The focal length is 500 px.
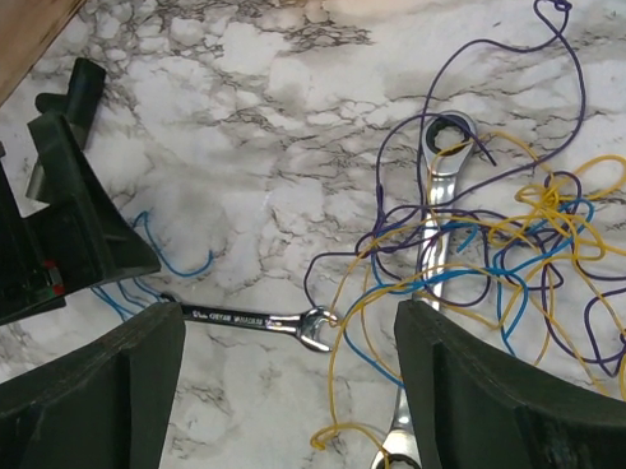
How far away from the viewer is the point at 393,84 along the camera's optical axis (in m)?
0.331

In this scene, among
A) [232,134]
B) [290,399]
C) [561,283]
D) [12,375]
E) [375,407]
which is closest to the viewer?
[561,283]

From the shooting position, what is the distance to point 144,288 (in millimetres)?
376

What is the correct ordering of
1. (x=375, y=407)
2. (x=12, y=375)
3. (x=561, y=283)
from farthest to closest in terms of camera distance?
1. (x=12, y=375)
2. (x=375, y=407)
3. (x=561, y=283)

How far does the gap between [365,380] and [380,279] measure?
0.062 meters

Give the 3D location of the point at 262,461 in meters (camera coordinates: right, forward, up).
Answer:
(-0.033, 0.317, -0.146)

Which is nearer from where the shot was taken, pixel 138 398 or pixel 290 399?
pixel 138 398

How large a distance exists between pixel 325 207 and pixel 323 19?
0.459 ft

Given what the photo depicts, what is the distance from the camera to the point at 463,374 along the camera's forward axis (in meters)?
0.088

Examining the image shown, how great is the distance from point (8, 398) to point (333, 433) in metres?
0.252

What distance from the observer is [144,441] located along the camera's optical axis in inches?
4.34

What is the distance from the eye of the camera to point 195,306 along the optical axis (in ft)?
1.170

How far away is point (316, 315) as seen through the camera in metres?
0.319

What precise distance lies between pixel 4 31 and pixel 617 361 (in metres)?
0.591

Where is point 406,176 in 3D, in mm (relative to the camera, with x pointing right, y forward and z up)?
(58, 315, 36)

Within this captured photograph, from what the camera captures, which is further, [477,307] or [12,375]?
[12,375]

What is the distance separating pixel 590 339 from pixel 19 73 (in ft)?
1.747

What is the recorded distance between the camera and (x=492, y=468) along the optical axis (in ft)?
0.239

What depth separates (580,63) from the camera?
0.287m

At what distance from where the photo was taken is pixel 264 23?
384 millimetres

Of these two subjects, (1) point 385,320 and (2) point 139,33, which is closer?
(1) point 385,320

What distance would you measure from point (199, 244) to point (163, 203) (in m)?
0.050

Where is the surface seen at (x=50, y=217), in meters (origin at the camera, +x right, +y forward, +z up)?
(-0.148, 0.278, 0.010)
